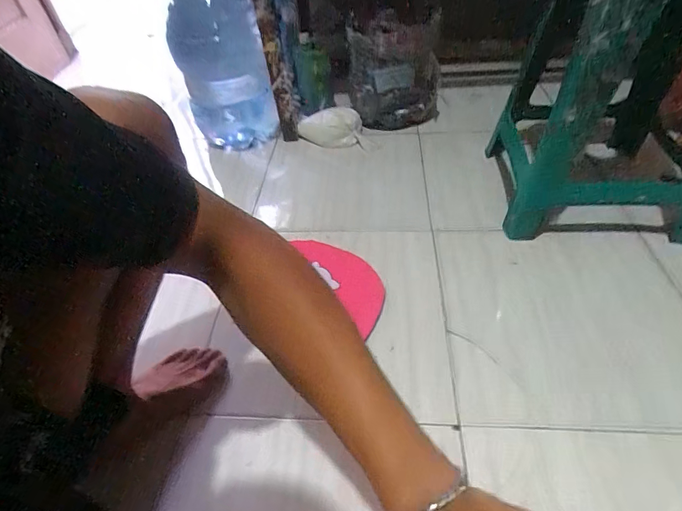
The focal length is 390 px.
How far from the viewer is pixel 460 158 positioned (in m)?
1.100

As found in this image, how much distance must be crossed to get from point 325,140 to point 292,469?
0.810 m

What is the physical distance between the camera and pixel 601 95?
59.4 cm

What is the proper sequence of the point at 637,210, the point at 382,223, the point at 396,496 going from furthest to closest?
1. the point at 382,223
2. the point at 637,210
3. the point at 396,496

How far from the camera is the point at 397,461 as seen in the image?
242mm

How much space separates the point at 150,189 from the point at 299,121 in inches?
33.76

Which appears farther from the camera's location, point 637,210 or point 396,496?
point 637,210

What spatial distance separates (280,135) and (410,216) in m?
0.438

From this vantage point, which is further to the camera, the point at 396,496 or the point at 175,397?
the point at 175,397

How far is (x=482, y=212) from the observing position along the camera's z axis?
1.124 metres

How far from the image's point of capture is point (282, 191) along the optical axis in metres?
1.098

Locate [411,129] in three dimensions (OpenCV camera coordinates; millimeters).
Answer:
(195, -349, 1077)

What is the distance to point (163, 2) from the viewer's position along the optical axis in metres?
2.346

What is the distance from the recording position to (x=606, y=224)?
30.08 inches

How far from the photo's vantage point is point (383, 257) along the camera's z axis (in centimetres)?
79.3

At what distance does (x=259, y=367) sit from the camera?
61.9 cm

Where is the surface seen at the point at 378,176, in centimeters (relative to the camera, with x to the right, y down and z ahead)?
(9.2, -19.5, 95.8)

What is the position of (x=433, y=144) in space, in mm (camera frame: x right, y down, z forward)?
(262, -317, 1107)

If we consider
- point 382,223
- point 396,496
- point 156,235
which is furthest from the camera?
point 382,223

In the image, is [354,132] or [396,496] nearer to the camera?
[396,496]

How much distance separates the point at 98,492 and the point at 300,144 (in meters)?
0.886

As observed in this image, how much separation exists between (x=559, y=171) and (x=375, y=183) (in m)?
0.400

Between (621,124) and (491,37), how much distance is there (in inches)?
15.99
